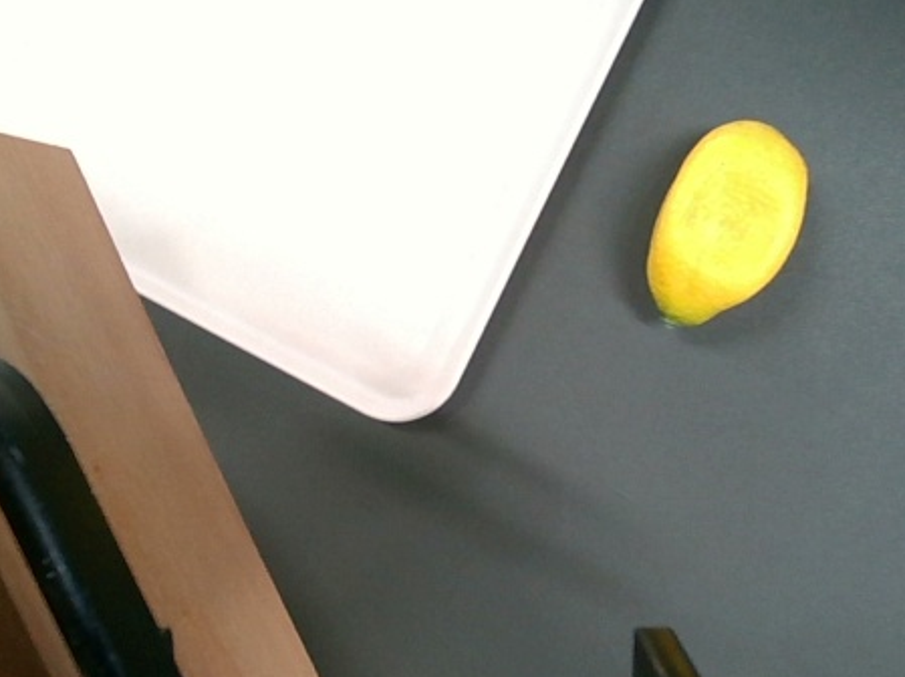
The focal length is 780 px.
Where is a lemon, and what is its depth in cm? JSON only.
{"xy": [728, 224], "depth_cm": 30.5}
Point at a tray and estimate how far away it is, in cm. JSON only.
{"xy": [321, 97], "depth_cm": 36.7}
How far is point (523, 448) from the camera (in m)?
0.38
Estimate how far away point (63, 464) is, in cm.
11.6
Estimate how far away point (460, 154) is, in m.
0.36
